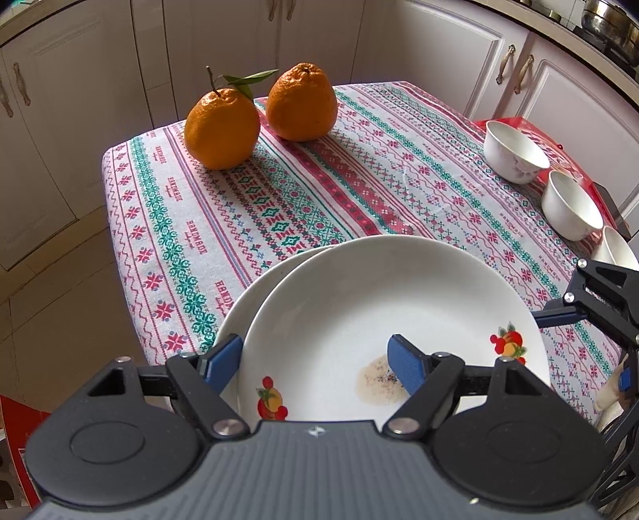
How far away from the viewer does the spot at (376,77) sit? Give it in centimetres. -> The camera is 100.4 centimetres from the spot at (376,77).
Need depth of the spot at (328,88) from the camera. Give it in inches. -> About 10.9 inches from the camera.
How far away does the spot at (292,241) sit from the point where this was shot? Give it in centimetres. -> It's about 24.6 centimetres away.
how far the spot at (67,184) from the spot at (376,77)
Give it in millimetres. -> 1191 millimetres or so.
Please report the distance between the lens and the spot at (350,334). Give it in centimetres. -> That's 16.9 centimetres.
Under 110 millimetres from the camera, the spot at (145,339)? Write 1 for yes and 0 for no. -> 0
